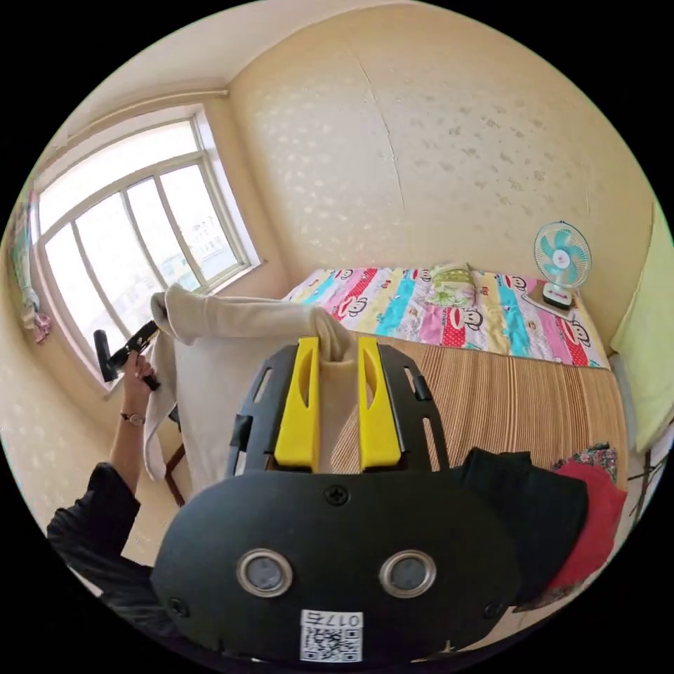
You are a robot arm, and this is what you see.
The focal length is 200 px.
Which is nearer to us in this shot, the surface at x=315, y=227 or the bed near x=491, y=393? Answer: the bed near x=491, y=393
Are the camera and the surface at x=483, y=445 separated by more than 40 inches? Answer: No.
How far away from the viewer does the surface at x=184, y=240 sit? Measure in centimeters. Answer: The depth is 137.5 centimeters.
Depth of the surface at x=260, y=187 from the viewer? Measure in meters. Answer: The surface at x=260, y=187 sits about 1.561 meters away.
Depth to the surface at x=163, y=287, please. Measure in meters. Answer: The depth is 1.297 meters.
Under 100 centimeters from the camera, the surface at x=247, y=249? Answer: No.
